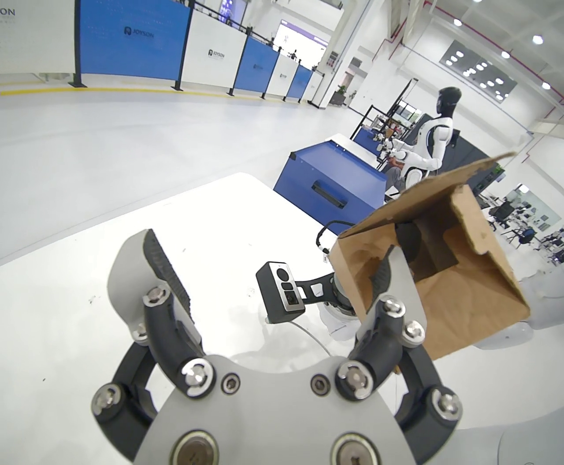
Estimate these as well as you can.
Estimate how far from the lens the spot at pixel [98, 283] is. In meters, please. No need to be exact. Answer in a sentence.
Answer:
The spot at pixel [98, 283] lies at roughly 0.33 meters from the camera.
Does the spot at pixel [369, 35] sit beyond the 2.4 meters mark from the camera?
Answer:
yep
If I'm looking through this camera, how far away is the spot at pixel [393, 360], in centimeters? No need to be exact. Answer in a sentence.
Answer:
From the lens, the spot at pixel [393, 360] is about 7 centimeters away.
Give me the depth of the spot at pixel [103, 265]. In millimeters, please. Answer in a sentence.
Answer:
From where the picture was taken, the spot at pixel [103, 265] is about 354 millimeters away.
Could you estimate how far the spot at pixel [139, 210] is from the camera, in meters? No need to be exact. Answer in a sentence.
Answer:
The camera is separated from the spot at pixel [139, 210] by 0.47 meters.
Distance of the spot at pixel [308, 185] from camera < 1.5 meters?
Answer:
yep
